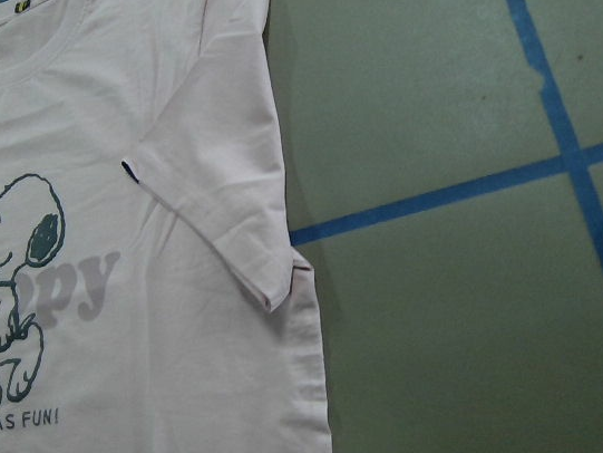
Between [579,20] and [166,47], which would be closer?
[579,20]

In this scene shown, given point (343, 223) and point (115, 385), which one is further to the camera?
point (115, 385)

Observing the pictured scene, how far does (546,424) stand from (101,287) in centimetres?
28.6

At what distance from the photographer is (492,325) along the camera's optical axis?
0.876 feet

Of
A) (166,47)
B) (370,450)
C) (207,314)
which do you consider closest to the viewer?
(370,450)

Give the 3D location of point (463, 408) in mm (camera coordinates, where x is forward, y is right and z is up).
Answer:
(263, 83, -94)

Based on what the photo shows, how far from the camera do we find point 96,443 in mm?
332

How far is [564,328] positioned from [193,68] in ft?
0.949

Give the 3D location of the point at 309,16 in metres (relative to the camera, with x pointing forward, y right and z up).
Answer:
(0.354, 0.005, 0.144)

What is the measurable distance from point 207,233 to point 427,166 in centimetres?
14.3

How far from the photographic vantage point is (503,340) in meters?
0.263

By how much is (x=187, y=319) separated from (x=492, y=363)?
0.184 meters

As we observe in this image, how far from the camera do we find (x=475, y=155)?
291 millimetres

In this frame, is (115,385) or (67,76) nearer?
(115,385)

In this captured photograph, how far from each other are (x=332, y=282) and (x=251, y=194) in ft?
0.247

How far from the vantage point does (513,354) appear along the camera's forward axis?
0.260 m

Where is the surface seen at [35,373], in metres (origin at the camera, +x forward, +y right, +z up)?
(0.362, -0.185, -0.102)

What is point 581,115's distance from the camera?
276 mm

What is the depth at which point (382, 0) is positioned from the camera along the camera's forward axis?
336 millimetres

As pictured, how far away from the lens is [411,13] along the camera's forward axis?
0.326 meters

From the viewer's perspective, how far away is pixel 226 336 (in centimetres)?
31.9

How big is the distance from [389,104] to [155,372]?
223 mm

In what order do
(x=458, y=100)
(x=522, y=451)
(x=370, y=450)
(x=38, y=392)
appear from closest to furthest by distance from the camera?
(x=522, y=451)
(x=370, y=450)
(x=458, y=100)
(x=38, y=392)
